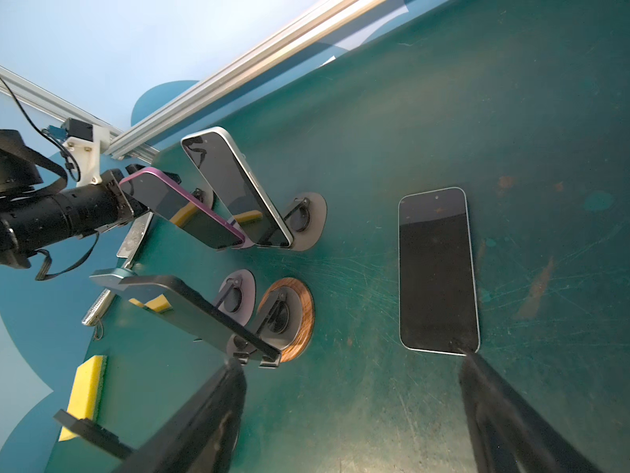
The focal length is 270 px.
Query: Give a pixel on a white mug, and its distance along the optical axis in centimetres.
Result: I can't answer that: there isn't a white mug in the photo.
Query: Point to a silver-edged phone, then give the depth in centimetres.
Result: 233,193, 29.5 cm
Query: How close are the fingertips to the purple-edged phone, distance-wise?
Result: I estimate 32.4 cm.
